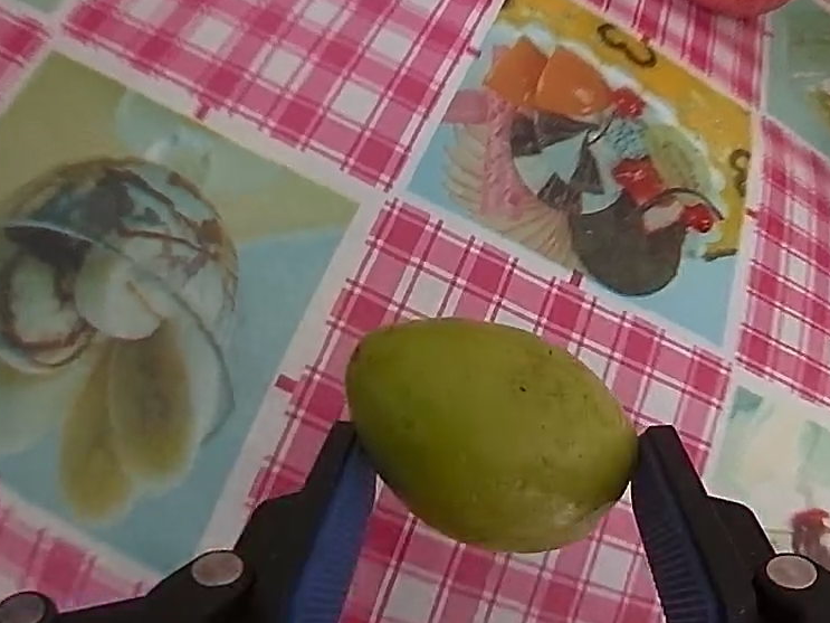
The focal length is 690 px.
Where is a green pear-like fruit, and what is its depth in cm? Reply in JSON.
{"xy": [498, 441], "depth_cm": 9.7}
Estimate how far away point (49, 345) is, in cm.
14.6
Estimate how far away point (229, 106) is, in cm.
18.6
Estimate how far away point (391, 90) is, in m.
0.206
